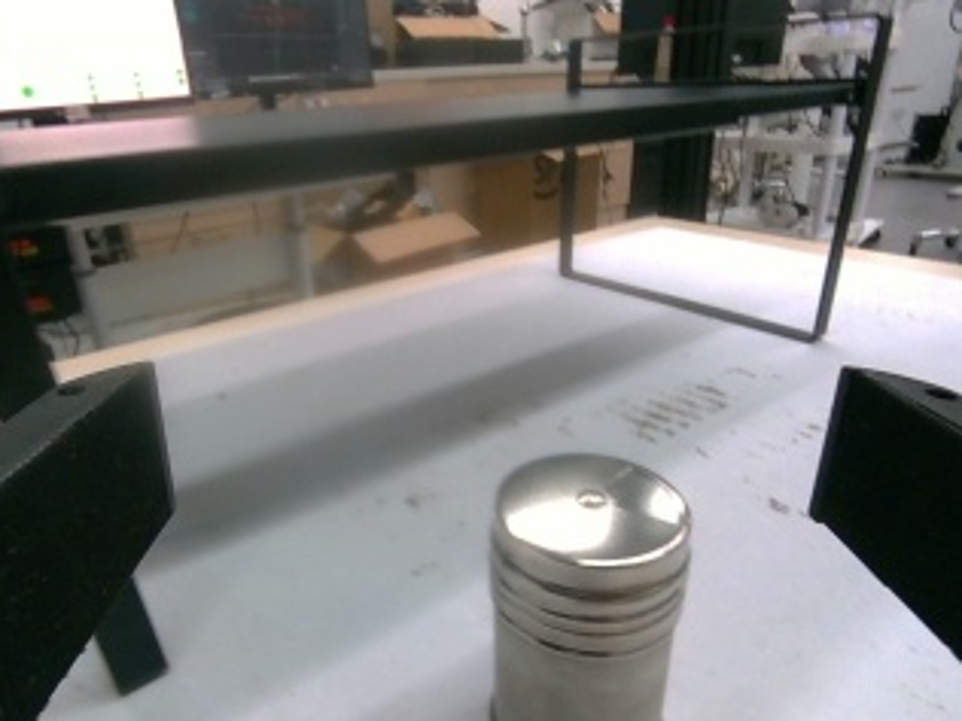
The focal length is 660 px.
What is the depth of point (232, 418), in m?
0.349
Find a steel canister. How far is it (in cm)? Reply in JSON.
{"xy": [592, 591], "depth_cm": 12.5}
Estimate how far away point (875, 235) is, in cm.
292.6
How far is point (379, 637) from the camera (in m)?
0.210
